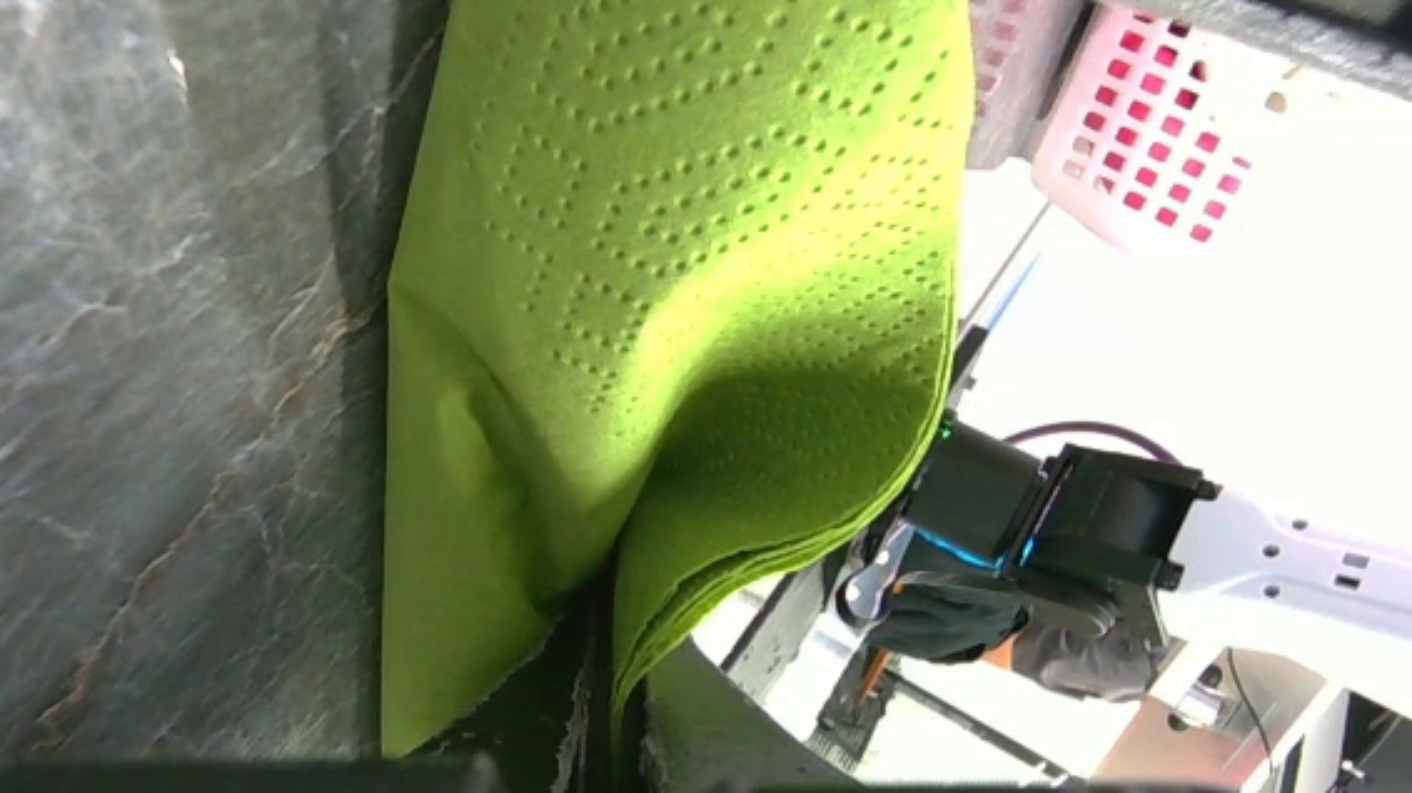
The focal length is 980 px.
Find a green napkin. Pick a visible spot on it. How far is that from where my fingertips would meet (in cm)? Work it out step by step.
Where the fingertips would meet: pixel (617, 587), depth ~ 14.9 cm
Green napkin: pixel (677, 250), depth ~ 8.0 cm
Ahead = object depth - fingertip depth = 8.0 - 14.9 = -6.9 cm
Right of the fingertips ~ 0.6 cm
Down from the fingertips ~ -3.6 cm
Distance = sqrt(ahead**2 + right**2 + down**2) = sqrt((-6.9)**2 + 0.6**2 + (-3.6)**2) = 7.8 cm
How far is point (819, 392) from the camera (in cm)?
9.6
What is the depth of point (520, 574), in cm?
11.0
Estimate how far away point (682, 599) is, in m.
0.100
